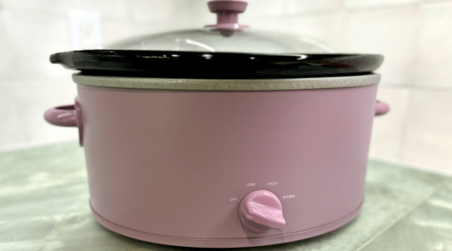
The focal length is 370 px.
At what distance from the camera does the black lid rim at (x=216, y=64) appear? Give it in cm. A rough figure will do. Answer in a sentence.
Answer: The depth of the black lid rim at (x=216, y=64) is 36 centimetres.
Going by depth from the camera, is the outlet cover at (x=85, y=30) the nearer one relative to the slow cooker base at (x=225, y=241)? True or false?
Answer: False.
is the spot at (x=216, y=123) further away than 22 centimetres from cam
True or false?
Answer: True.
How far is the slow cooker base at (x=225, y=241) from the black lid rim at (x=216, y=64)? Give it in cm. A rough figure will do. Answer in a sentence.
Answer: The actual distance between the slow cooker base at (x=225, y=241) and the black lid rim at (x=216, y=64) is close to 20 centimetres.
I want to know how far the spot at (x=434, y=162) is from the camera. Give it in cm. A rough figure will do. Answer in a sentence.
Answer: The spot at (x=434, y=162) sits 72 centimetres from the camera.
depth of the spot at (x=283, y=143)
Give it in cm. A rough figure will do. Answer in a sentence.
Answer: The spot at (x=283, y=143) is at a depth of 40 centimetres.
